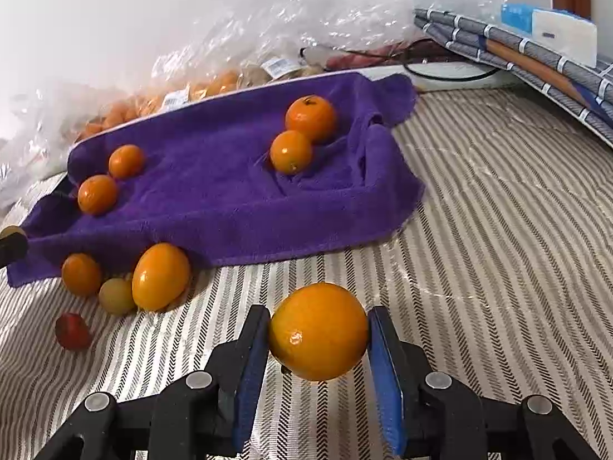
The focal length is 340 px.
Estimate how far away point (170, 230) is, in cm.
18.9
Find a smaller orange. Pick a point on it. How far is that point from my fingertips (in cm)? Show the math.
Where the fingertips would meet: pixel (320, 322), depth ≈ 12.9 cm
Smaller orange: pixel (291, 149), depth ≈ 23.8 cm
Forward = object depth - fingertip depth = 23.8 - 12.9 = 10.9 cm
Right of the fingertips ≈ -2.0 cm
Down from the fingertips ≈ -9.2 cm
Straight-line distance = √(forward² + right² + down²) = √(10.9² + (-2.0)² + (-9.2)²) = 14.4 cm
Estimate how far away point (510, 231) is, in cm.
17.7
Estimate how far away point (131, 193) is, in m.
0.294
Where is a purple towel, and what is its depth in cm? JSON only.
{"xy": [207, 194], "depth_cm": 26.0}
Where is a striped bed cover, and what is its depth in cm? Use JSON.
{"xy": [529, 277], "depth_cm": 15.2}
